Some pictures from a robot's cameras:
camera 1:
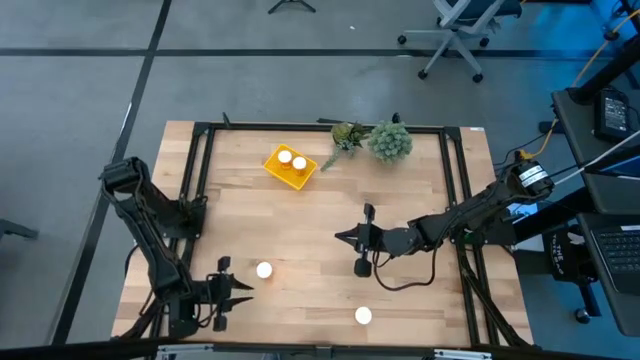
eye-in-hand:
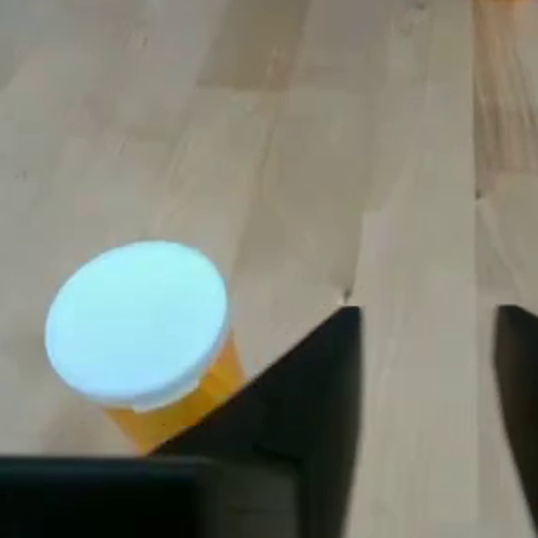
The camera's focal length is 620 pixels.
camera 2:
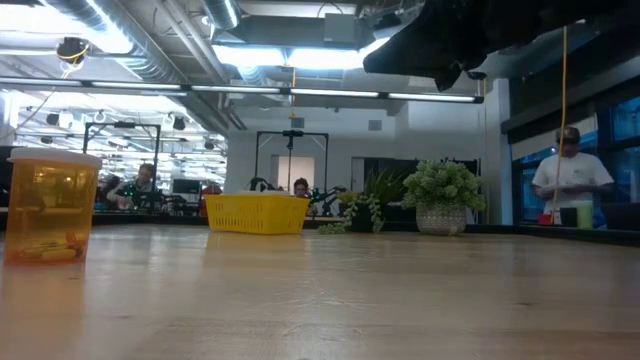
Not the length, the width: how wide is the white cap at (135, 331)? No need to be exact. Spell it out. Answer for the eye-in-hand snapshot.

Four centimetres

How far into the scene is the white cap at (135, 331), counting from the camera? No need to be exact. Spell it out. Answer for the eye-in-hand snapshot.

Fifteen centimetres

